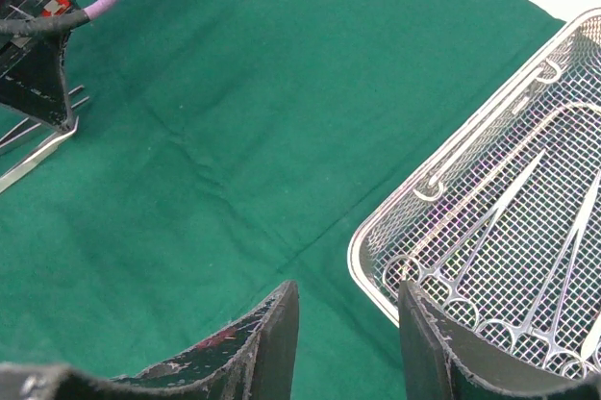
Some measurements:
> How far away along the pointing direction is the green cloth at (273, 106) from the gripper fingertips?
24.1 centimetres from the fingertips.
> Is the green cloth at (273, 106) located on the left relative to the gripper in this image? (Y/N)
Y
